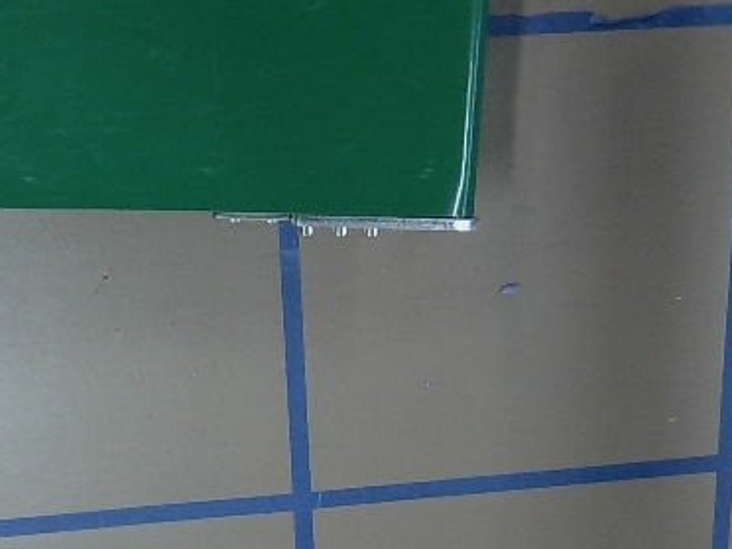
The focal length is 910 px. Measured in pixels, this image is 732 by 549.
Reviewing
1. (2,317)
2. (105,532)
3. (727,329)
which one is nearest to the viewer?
(2,317)

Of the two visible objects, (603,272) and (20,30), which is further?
(603,272)

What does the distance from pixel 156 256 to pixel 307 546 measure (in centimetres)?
17.9

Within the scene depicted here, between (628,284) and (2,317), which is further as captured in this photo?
(628,284)

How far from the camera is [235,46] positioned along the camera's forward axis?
0.369m

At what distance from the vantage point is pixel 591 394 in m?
0.499

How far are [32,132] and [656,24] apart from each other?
0.992 feet

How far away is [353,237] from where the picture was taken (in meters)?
0.461

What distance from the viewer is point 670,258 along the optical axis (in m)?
0.490

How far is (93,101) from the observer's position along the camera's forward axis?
0.364 metres

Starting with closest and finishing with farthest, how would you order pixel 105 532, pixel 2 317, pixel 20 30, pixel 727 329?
pixel 20 30 → pixel 2 317 → pixel 105 532 → pixel 727 329

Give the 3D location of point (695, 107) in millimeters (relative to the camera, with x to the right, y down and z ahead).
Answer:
(167, -84, 476)

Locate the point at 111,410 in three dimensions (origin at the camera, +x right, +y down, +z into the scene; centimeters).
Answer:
(-13.1, 7.0, 46.0)

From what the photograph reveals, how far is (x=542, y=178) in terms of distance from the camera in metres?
0.471

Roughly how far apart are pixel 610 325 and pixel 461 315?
8.2cm

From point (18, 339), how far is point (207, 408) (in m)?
0.101

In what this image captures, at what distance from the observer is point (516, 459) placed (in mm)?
500

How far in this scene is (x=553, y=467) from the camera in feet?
1.652

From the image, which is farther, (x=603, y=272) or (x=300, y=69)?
(x=603, y=272)

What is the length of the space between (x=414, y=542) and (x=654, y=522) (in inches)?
5.45

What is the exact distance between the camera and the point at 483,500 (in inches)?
19.74

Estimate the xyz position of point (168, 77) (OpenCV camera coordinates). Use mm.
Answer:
(-80, -79, 367)

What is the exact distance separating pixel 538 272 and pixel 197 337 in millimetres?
180
